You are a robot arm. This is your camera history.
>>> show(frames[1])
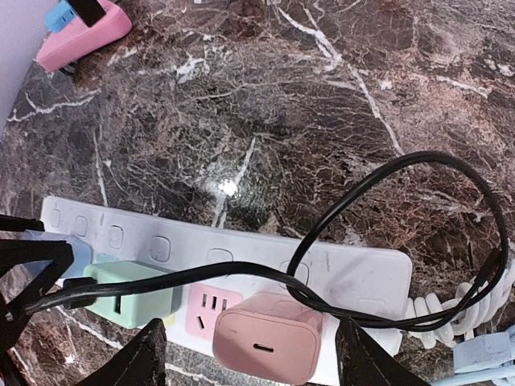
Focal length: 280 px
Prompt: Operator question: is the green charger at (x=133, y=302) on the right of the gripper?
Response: no

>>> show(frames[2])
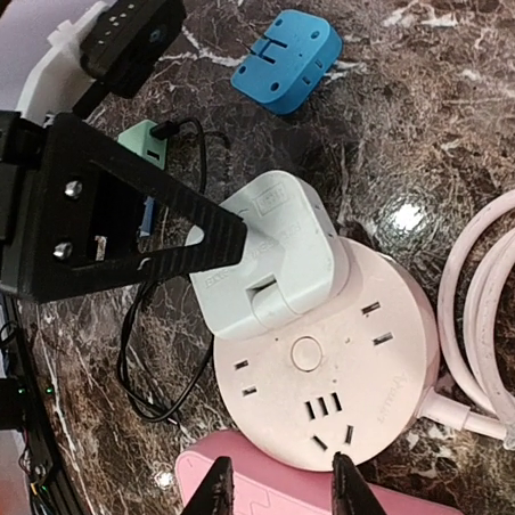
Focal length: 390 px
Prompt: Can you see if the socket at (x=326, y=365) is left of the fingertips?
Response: no

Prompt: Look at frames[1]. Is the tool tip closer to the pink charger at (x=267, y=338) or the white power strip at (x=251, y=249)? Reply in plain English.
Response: The pink charger sits closer.

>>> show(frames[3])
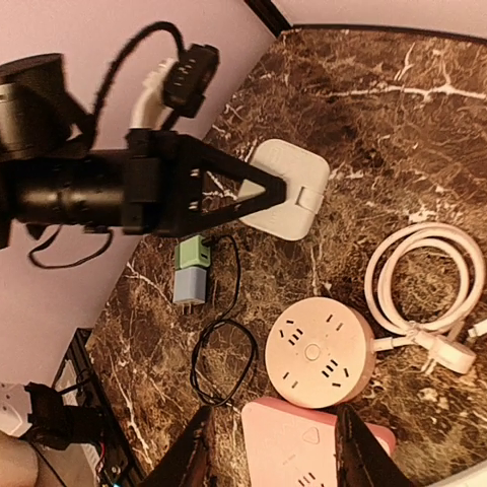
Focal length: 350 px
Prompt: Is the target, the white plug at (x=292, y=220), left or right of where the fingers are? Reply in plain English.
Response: Right, that's it.

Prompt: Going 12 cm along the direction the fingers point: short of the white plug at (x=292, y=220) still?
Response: yes

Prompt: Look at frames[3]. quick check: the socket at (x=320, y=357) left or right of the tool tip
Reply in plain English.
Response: The socket at (x=320, y=357)? right.

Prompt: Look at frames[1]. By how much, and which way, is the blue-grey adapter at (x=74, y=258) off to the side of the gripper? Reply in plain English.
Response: It comes to 12.9 cm to the left.

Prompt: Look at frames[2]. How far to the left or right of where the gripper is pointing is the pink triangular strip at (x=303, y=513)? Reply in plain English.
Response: Should be 0.8 cm to the right.

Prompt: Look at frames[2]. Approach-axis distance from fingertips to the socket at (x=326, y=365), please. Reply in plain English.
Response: About 6.0 cm along the axis.

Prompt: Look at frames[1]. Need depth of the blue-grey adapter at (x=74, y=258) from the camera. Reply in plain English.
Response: It's about 16.9 cm away.

